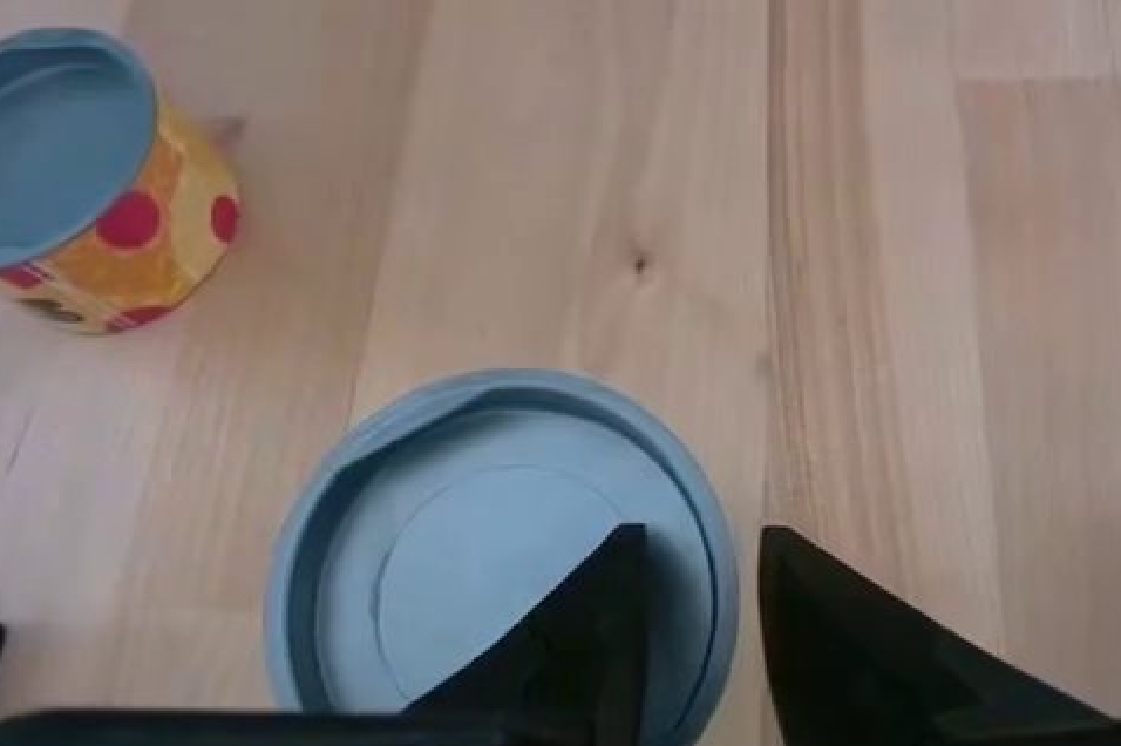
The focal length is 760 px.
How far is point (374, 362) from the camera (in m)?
0.18
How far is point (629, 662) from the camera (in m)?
0.08
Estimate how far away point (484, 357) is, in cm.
17.4
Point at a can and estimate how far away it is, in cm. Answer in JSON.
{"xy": [55, 188], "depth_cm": 16.6}
